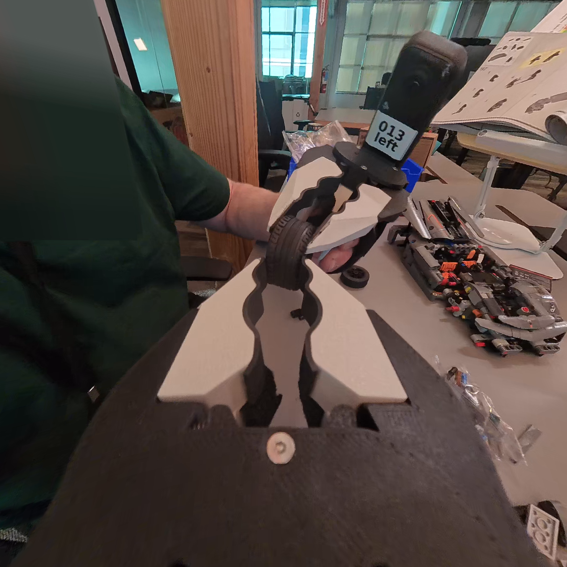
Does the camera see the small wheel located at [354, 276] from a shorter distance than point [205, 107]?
Yes
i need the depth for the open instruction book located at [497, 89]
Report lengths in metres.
0.448 metres
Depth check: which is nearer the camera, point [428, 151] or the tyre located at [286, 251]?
The tyre located at [286, 251]
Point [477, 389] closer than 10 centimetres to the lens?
No
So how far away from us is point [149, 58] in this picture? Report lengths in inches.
103.5 inches
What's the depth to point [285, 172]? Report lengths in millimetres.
1827 millimetres
